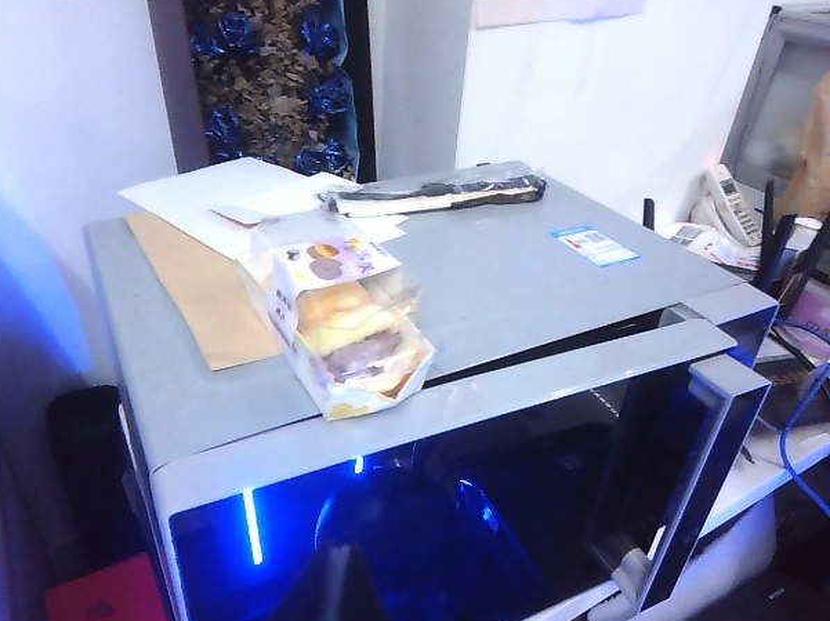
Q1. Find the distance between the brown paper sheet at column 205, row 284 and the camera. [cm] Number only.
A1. 43.4

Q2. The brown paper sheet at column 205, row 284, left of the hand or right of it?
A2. left

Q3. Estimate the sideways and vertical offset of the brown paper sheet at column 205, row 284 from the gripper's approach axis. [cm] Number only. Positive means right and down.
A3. -12.9, 12.1

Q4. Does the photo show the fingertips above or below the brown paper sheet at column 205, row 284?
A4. below

